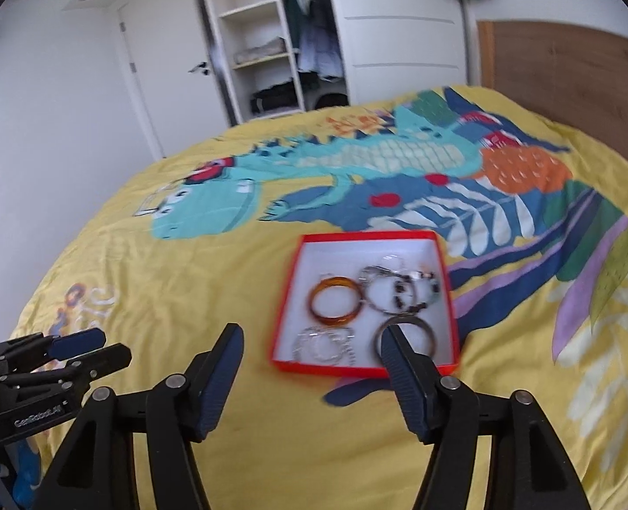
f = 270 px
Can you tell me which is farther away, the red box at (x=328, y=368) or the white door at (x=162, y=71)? the white door
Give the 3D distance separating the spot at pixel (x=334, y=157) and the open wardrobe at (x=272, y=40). about 1354 millimetres
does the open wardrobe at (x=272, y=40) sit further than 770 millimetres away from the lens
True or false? true
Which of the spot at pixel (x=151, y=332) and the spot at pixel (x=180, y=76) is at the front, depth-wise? the spot at pixel (x=151, y=332)
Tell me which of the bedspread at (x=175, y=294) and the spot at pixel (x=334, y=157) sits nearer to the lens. the bedspread at (x=175, y=294)
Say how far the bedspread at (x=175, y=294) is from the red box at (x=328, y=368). about 303 millimetres
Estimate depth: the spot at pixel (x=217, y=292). about 404 millimetres
